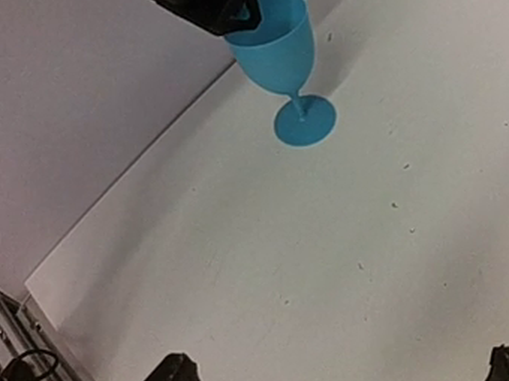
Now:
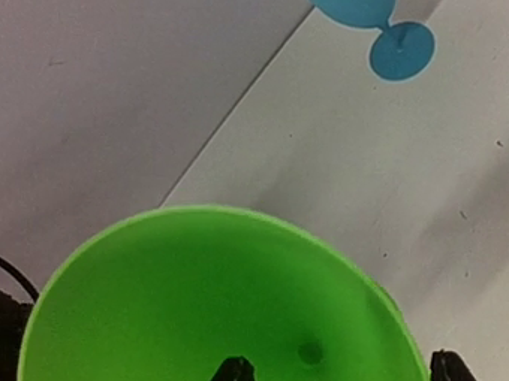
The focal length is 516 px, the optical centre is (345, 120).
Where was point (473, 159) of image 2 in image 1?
[370, 217]
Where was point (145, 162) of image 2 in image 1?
[47, 199]
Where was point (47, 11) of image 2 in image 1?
out of view
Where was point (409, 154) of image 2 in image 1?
[309, 212]
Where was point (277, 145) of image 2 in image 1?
[179, 197]
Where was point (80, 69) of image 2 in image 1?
[4, 92]
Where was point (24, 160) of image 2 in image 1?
out of view
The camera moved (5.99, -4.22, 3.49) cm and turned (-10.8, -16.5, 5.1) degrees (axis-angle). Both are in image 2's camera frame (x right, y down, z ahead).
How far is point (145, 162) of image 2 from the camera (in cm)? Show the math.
Match in image 1: (47, 199)
Lens distortion: too large to triangulate
Depth: about 57.8 cm
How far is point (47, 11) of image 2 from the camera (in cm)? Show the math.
Match in image 1: out of view, so can't triangulate
Depth: about 42.5 cm
